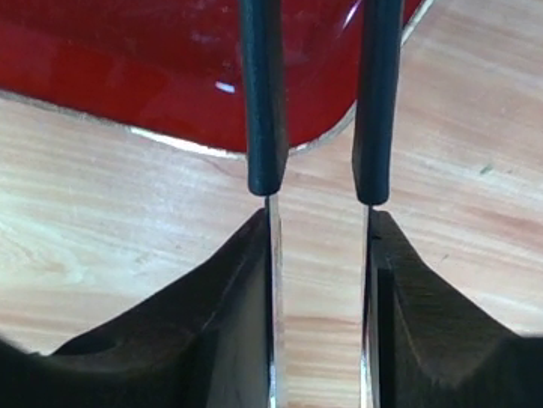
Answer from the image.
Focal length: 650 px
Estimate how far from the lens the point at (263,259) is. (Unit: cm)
12.1

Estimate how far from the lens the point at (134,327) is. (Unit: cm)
8.5

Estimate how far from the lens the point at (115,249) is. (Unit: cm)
26.0

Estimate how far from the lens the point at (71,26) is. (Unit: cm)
17.6

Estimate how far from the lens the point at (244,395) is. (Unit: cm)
10.3

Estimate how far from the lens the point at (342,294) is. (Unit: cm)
28.7

